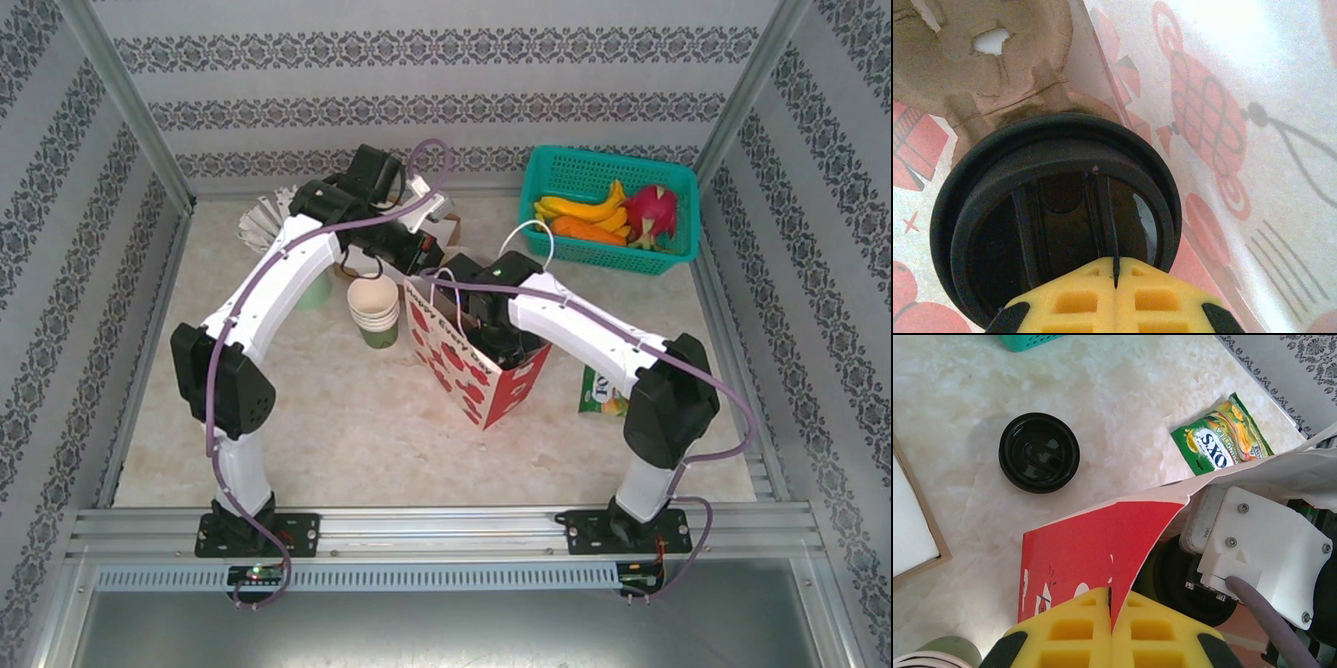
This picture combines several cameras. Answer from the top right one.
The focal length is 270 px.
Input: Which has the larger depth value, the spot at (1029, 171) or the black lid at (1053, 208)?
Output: The black lid at (1053, 208) is more distant.
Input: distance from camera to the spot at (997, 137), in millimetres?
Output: The camera is 92 millimetres from the spot at (997, 137).
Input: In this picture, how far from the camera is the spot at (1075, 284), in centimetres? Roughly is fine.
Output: That's 7 centimetres.
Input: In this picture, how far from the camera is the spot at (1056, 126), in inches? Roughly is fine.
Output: Close to 4 inches.
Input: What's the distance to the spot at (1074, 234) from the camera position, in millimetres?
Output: Maybe 107 millimetres.
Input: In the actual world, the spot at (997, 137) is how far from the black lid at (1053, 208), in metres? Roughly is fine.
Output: My estimate is 0.03 metres.
